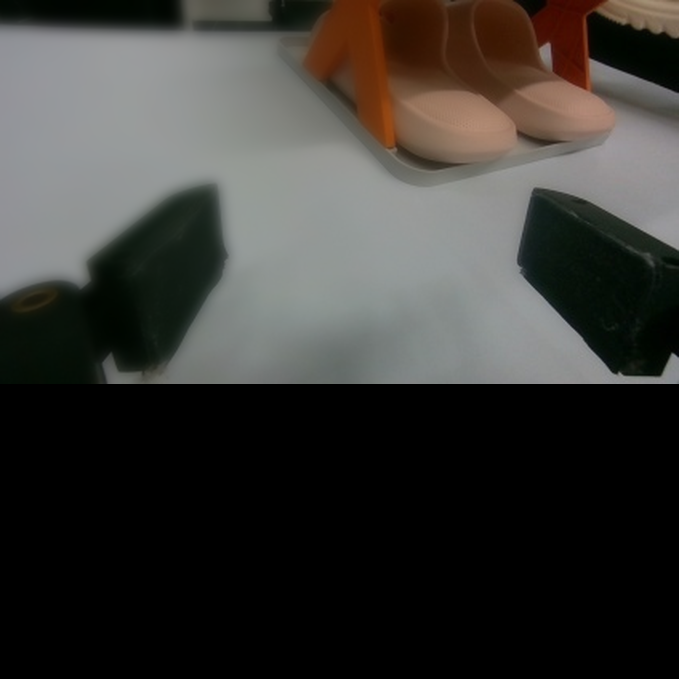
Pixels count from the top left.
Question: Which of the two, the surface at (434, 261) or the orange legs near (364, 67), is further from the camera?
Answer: Checking the surface at (434, 261) against the orange legs near (364, 67), the farther from the camera turns out to be the orange legs near (364, 67).

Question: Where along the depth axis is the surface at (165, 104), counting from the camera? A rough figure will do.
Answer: Relative to the camera, the surface at (165, 104) sits at a depth of 257 mm.

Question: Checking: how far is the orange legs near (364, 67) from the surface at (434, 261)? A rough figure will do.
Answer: The estimated distance from the surface at (434, 261) to the orange legs near (364, 67) is 134 mm.

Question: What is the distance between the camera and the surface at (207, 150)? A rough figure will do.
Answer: Relative to the camera, the surface at (207, 150) sits at a depth of 222 mm.

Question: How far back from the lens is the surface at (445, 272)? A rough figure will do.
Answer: Measured from the camera, the surface at (445, 272) is 171 mm away.

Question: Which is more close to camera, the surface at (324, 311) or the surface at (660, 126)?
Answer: Between the surface at (324, 311) and the surface at (660, 126), the lens is nearest to the surface at (324, 311).

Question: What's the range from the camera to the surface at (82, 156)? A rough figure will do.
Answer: Relative to the camera, the surface at (82, 156) sits at a depth of 200 mm.

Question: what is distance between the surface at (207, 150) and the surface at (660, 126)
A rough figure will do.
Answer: The surface at (660, 126) lies at a distance from the surface at (207, 150) of about 445 mm.

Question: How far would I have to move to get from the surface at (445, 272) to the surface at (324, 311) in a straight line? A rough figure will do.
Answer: Taking depth into account, the surface at (445, 272) and the surface at (324, 311) are 65 mm apart.

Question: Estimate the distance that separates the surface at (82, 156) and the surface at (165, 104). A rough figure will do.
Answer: The 3D distance between the surface at (82, 156) and the surface at (165, 104) comes to 75 mm.

